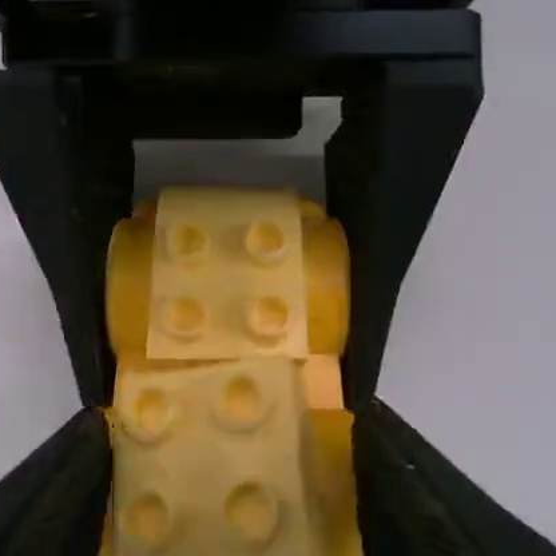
Sideways move to line up with the yellow assembly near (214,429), please. (Unit: millimetres)
=> Left by 3 mm.
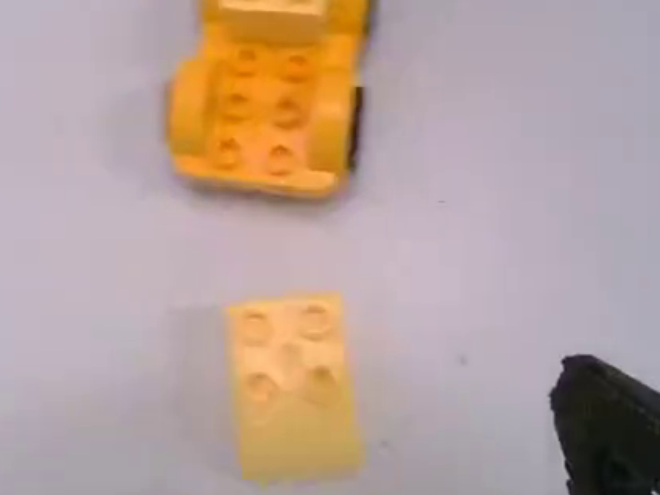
Sideways move to line up with the loose yellow block near (298,432), please. (Unit: millimetres)
=> Right by 11 mm.
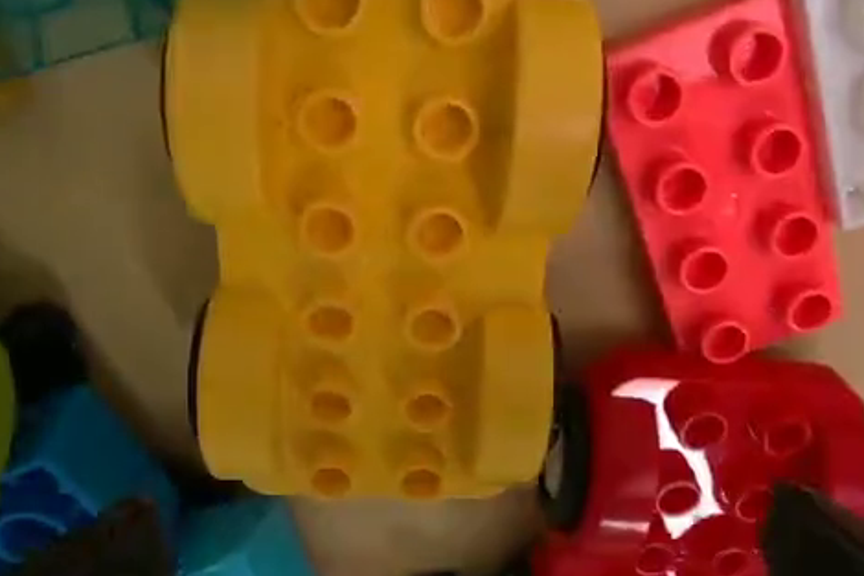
Sideways move to line up with the red studded brick near (725,173), please. (Unit: millimetres)
=> Right by 44 mm.
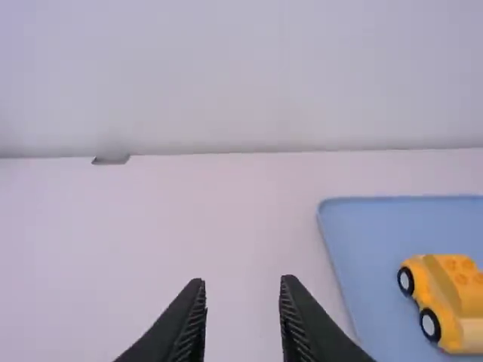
Sideways move to line up with the yellow car near (453,302), please. (Unit: millimetres)
=> Right by 185 mm.
